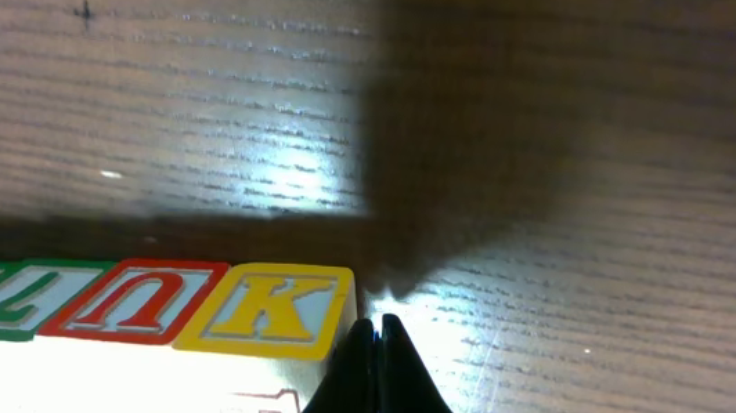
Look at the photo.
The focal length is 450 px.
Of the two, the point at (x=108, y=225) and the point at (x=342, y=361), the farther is the point at (x=108, y=225).
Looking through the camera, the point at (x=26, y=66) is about 4 in away.
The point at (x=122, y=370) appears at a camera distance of 3 in.
